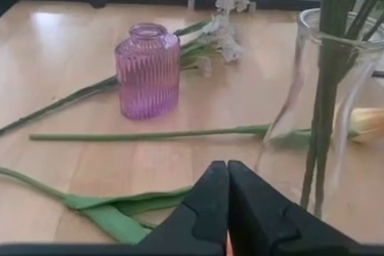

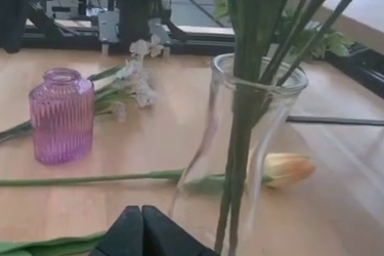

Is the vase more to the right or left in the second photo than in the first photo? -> Left
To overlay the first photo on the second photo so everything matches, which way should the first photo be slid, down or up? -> Down
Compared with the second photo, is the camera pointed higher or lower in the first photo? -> Lower
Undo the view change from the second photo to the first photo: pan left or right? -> Right
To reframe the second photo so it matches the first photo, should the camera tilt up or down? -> Down
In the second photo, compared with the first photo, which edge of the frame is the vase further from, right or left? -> Right
